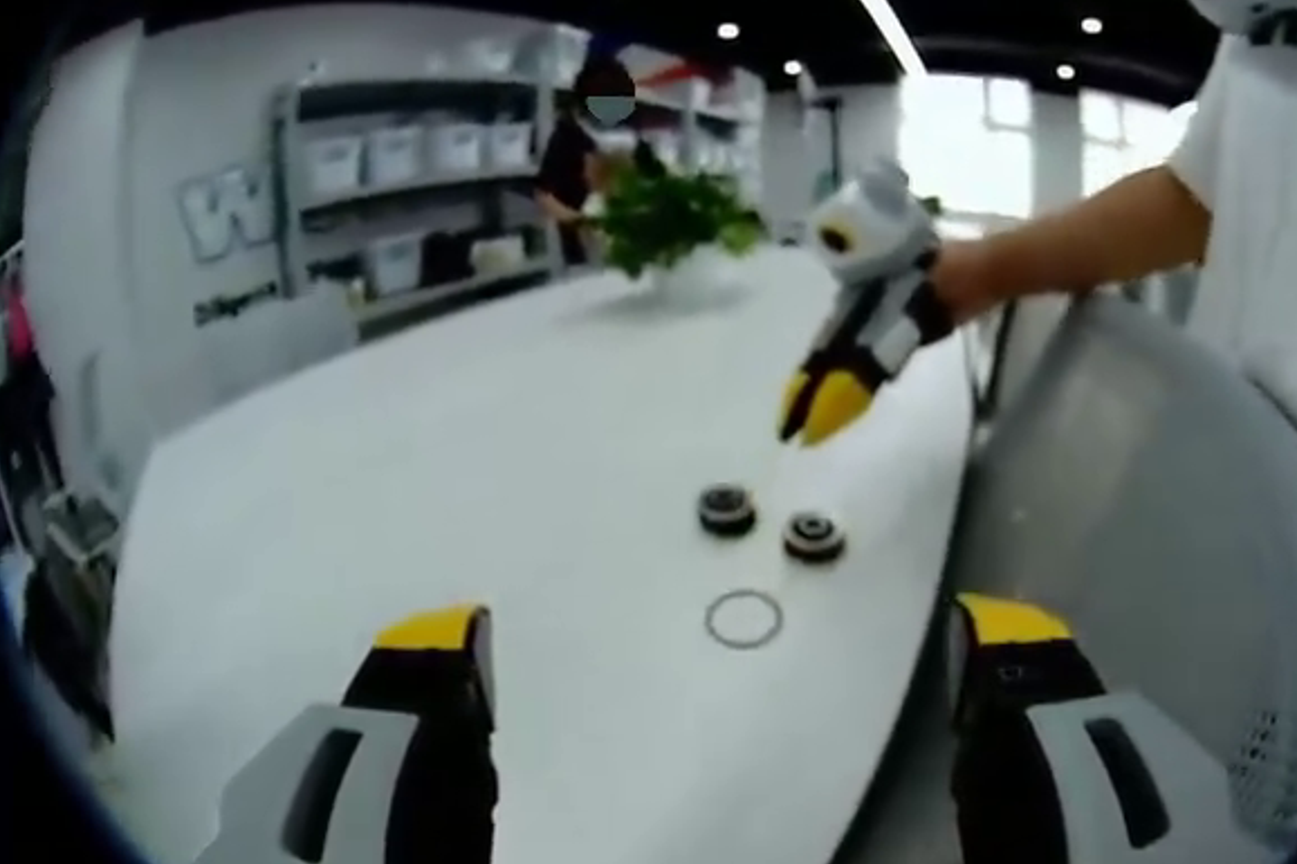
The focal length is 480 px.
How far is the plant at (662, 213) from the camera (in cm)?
98.0
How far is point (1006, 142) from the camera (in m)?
3.769
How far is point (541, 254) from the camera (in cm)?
280.5
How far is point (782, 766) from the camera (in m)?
0.168
